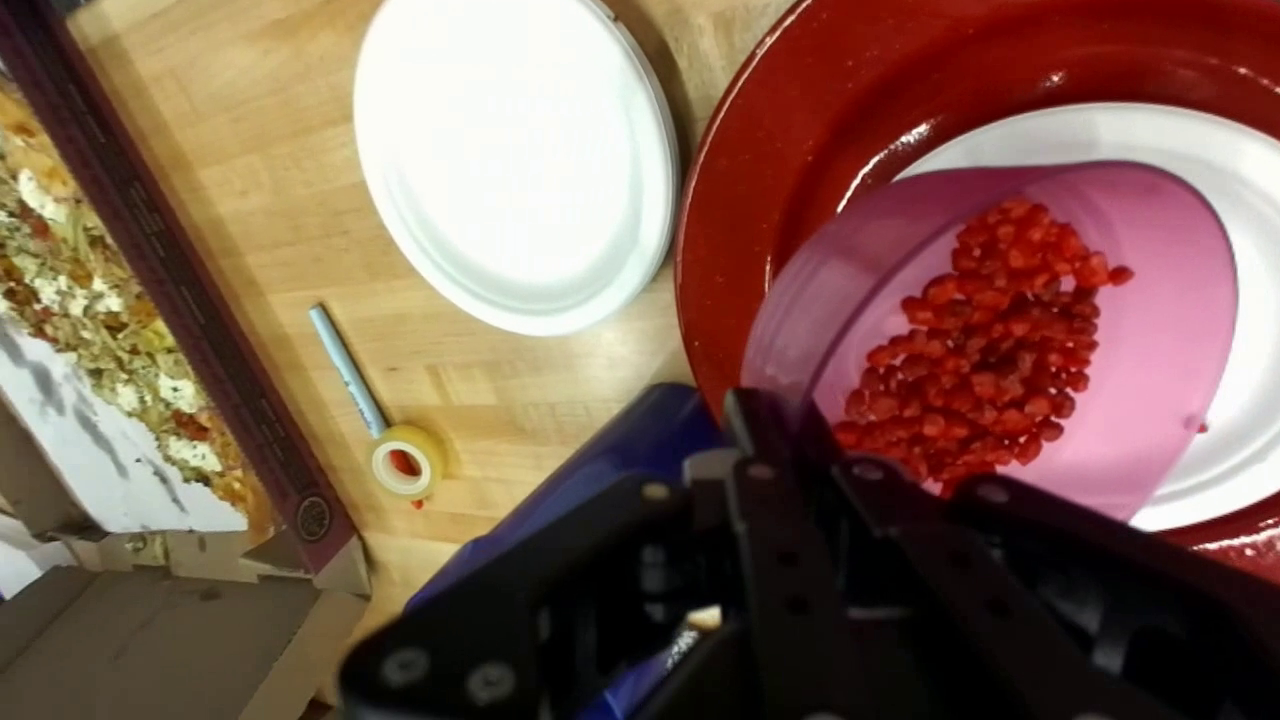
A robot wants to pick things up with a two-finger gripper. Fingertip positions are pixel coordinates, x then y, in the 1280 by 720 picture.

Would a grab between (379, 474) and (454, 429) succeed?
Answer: Yes

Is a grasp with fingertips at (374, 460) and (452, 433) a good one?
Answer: Yes

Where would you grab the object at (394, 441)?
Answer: [[398, 411], [415, 502]]

